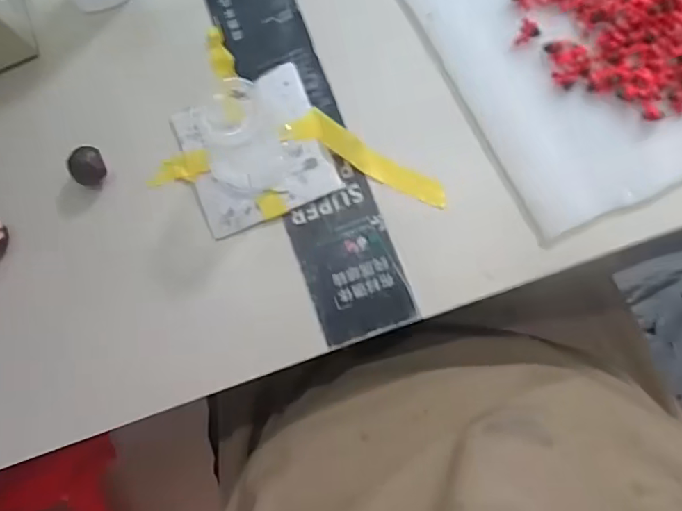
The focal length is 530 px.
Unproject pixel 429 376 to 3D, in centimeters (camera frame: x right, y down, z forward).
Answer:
(5.9, 8.2, 36.4)

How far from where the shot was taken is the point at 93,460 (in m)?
0.936

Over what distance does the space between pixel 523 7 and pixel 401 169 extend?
0.124 metres

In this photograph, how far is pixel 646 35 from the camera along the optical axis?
1.101 ft

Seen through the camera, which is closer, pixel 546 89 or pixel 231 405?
pixel 546 89

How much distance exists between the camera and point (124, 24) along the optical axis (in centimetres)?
37.8

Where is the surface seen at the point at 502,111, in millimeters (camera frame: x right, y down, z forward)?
(99, -89, 343)

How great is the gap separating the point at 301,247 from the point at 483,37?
0.574 ft

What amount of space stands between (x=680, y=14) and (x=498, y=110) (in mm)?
113

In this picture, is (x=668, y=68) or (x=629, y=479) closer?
(x=629, y=479)

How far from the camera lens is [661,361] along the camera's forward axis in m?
0.941

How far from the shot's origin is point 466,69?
34.7 centimetres

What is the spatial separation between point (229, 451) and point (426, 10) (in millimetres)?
373

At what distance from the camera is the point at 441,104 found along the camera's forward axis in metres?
0.349

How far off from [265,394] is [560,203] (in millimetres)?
269

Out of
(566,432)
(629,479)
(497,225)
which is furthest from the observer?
(497,225)

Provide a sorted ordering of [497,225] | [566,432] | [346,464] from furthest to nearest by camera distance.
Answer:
1. [497,225]
2. [346,464]
3. [566,432]

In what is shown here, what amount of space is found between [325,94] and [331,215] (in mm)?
82

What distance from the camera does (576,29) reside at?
0.342 meters

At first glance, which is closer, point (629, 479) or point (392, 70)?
point (629, 479)

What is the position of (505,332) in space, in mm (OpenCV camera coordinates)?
(122, 59, 414)

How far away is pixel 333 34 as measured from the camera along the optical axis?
1.179ft

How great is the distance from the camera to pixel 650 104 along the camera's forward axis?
0.328 metres
